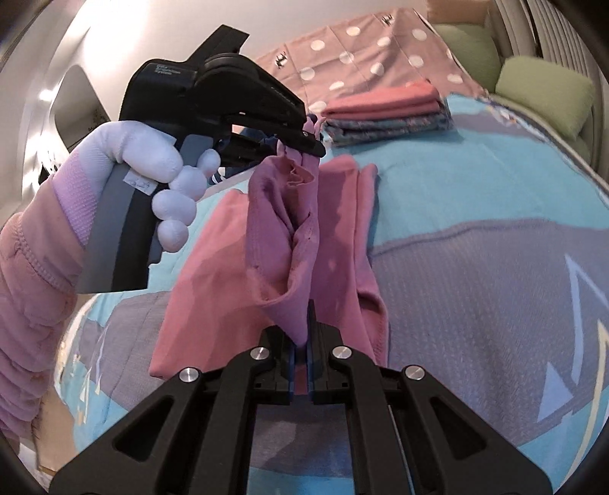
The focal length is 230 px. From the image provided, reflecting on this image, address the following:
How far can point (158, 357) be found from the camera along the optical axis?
0.526 ft

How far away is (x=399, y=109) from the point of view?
28.5 cm

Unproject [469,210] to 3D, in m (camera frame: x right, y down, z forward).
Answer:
(0.147, -0.032, 0.166)

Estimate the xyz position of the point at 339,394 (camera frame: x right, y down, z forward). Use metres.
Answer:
(0.012, 0.048, 0.065)

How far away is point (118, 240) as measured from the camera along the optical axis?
0.089m

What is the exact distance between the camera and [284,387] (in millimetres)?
67

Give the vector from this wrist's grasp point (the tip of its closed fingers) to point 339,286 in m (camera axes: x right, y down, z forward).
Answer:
(0.023, -0.011, 0.023)

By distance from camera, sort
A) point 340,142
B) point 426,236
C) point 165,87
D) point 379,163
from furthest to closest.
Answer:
1. point 340,142
2. point 379,163
3. point 426,236
4. point 165,87

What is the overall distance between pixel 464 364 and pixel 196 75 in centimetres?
22.0

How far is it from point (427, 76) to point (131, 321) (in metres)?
1.188

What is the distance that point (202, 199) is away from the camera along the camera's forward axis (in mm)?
490

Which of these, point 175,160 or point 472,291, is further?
point 472,291

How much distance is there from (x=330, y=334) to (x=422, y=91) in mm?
361

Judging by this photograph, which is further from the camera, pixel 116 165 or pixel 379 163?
pixel 379 163

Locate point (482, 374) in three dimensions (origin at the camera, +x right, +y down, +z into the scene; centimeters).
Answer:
(9.8, 6.9, 8.3)

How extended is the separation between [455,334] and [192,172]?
0.178 meters

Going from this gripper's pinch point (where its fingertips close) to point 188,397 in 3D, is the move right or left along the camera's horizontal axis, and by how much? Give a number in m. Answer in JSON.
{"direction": "left", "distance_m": 0.035}

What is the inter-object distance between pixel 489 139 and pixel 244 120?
0.382 meters

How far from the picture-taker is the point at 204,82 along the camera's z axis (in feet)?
0.315

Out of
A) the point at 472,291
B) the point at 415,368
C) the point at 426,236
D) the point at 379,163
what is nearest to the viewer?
the point at 415,368

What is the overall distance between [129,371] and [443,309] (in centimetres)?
31.4

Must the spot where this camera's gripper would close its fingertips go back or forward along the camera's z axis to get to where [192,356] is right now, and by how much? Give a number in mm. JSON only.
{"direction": "forward", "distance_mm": 26}

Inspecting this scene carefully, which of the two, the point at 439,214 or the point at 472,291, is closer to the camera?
the point at 472,291

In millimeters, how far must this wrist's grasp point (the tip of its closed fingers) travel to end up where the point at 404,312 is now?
64

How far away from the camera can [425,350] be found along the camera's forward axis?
11.1cm

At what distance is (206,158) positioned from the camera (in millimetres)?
136

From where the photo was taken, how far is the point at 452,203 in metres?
0.181
